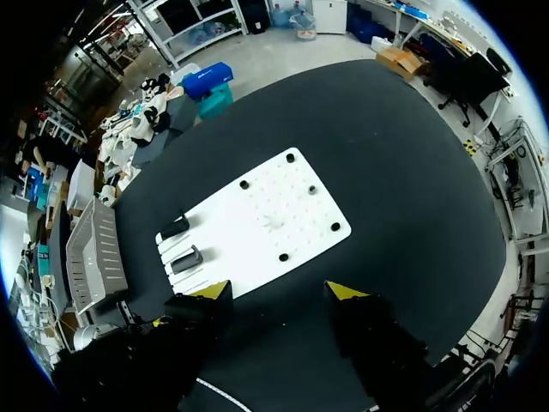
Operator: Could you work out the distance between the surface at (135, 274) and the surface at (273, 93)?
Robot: Around 485 mm.
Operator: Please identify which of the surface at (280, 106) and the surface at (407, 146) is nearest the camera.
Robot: Going with the surface at (407, 146).
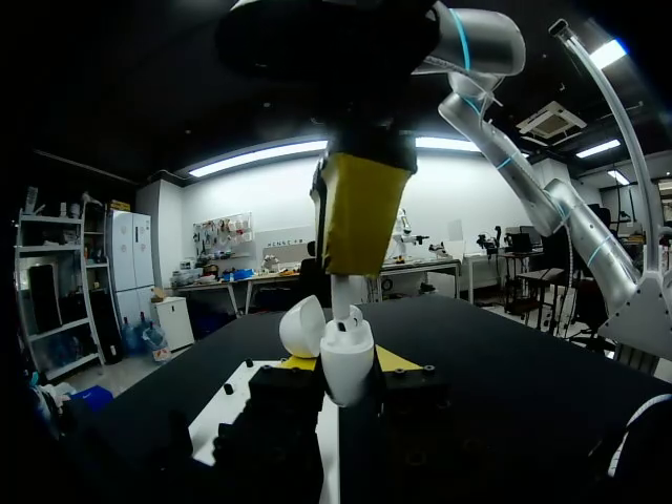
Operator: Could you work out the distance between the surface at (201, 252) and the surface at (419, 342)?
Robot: Around 3700 mm.
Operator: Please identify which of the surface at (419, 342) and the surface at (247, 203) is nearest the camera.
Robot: Going with the surface at (419, 342).
